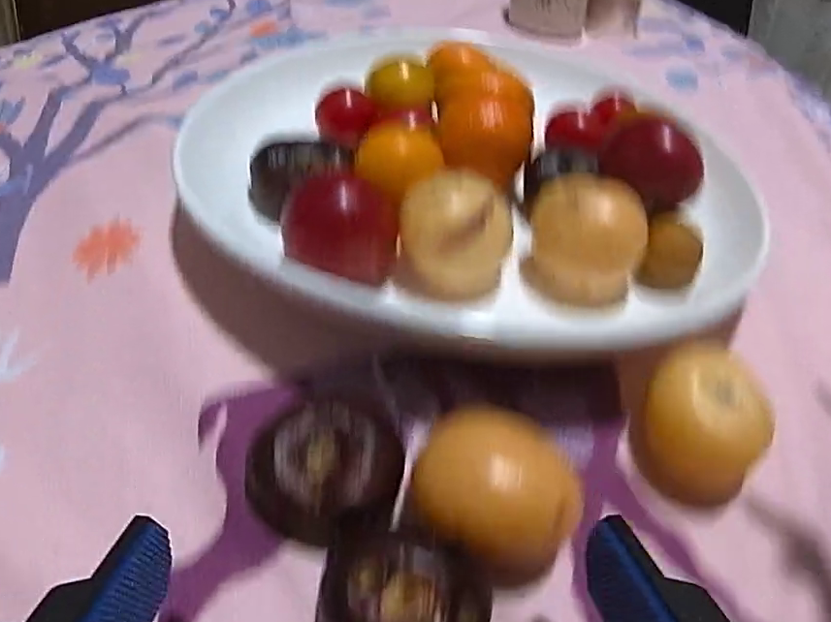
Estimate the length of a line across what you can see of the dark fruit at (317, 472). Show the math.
True span ~ 4.3 cm
Edge pixels: (246, 495), (403, 445)
Span in pixels = sqrt((403 - 246)**2 + (495 - 445)**2) = 165 px
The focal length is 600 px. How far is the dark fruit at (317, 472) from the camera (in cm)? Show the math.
Distance from the camera = focal length * true span / span in pixels = 600 * 4.3 / 165 = 15.6 cm
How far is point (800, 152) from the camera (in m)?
0.30
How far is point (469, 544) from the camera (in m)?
0.13
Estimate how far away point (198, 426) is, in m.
0.18
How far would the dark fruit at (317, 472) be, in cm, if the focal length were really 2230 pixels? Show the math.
Distance from the camera = focal length * true span / span in pixels = 2230 * 4.3 / 165 = 58.1 cm
